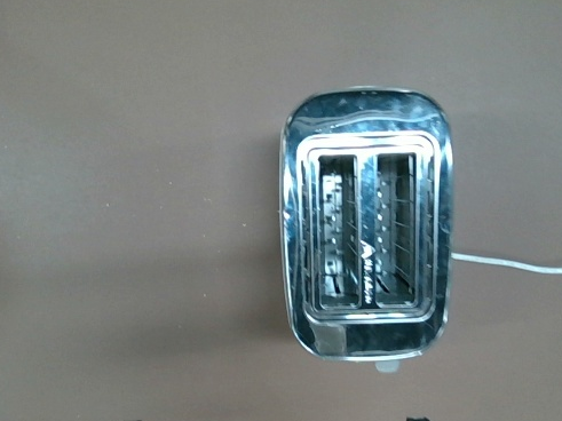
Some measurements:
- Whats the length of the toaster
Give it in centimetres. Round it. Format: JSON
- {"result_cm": 25}
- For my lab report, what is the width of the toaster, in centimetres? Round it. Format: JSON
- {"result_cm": 16}
